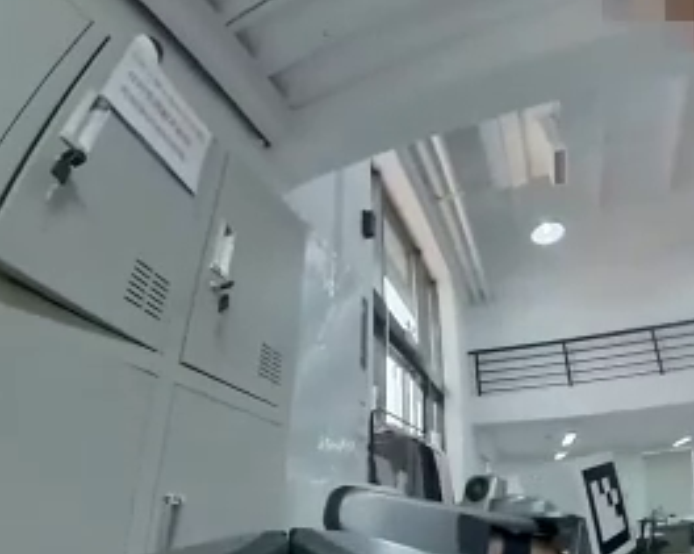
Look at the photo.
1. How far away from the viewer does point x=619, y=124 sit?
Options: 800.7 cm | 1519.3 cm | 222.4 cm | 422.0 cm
422.0 cm
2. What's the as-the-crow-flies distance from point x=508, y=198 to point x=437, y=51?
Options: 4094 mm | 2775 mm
4094 mm
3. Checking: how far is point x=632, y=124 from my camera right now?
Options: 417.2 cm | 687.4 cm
417.2 cm
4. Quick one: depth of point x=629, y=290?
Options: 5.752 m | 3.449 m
5.752 m
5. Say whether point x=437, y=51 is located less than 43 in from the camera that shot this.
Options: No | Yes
No
